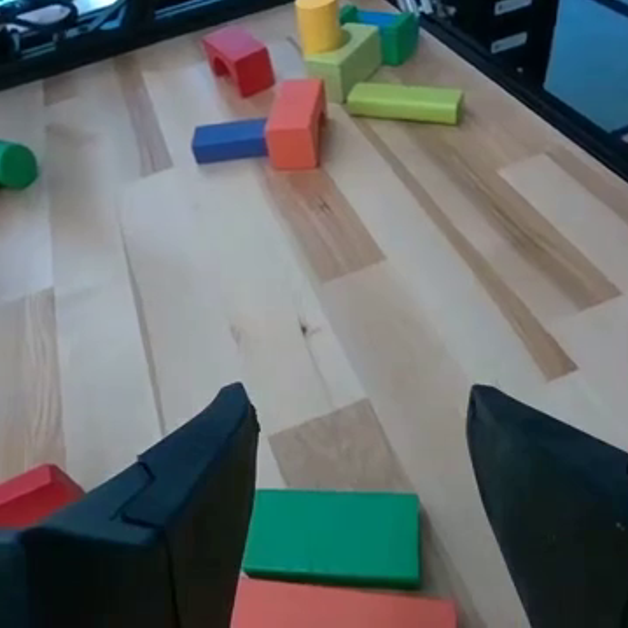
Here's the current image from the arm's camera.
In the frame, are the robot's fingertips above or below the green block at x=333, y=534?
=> above
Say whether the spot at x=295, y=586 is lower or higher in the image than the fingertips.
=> lower
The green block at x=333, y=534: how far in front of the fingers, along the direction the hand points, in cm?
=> 6.2
